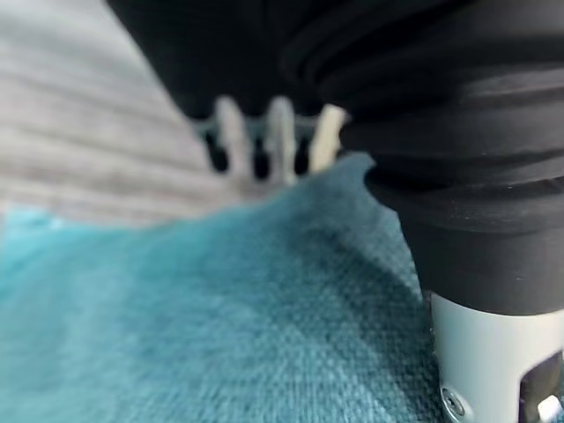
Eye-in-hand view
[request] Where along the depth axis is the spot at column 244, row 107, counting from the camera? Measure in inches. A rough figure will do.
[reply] 5
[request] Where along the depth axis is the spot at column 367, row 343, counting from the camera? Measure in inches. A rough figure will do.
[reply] 3
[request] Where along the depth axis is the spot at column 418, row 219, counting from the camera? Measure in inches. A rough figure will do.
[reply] 2
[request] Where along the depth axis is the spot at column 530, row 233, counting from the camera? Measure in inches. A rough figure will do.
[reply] 2
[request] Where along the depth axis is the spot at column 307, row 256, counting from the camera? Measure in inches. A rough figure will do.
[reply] 4
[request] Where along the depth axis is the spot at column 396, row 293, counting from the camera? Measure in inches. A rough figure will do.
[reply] 3
